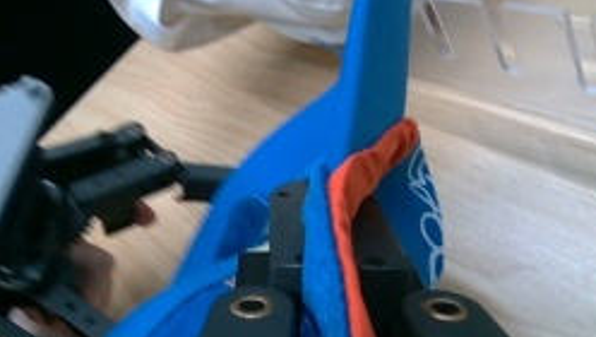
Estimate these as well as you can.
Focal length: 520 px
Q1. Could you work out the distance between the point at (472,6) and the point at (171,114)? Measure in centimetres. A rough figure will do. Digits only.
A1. 27

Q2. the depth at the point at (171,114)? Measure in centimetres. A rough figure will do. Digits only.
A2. 44

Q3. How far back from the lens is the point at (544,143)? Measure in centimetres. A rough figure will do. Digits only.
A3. 26

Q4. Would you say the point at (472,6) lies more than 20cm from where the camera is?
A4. yes

